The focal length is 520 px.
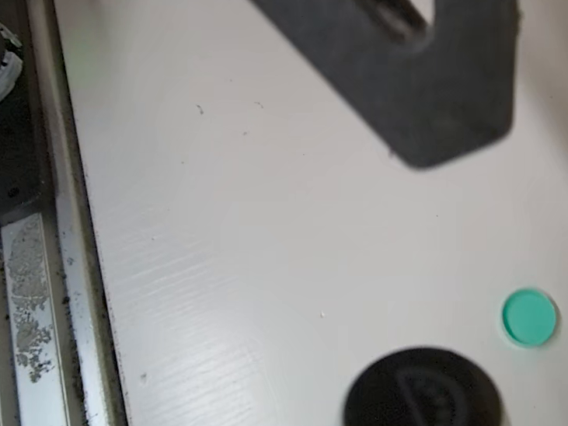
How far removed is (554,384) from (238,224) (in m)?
0.181

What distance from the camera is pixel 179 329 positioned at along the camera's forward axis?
289mm

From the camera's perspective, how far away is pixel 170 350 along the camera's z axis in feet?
0.938

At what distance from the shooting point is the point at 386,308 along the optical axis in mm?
260

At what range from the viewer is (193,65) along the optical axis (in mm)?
355

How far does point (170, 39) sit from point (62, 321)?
0.563 feet

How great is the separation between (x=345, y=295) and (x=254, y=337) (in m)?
0.049

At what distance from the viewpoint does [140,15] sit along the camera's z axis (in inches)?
15.09

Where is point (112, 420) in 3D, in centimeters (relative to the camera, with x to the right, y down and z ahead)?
(-7.7, 9.2, 28.1)

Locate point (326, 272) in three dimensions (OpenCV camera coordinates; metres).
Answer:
(0.025, 0.029, 0.277)

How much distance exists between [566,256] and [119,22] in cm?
31.7

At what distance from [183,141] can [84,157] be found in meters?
0.060

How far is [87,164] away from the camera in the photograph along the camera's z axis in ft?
1.140

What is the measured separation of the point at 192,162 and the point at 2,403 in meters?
0.144

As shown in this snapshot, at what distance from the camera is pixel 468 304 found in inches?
9.75

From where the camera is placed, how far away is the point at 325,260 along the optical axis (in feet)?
0.917

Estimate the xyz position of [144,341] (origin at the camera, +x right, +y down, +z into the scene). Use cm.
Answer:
(-6.5, 6.0, 29.2)

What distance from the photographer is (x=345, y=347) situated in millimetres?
259
